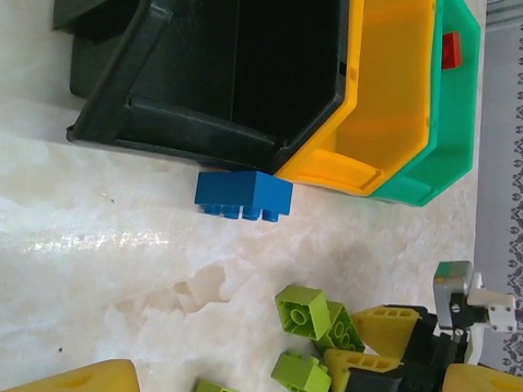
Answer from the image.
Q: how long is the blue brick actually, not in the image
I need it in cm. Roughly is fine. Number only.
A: 6
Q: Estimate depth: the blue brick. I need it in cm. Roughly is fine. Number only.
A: 23
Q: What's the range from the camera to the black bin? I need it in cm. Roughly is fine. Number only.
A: 16
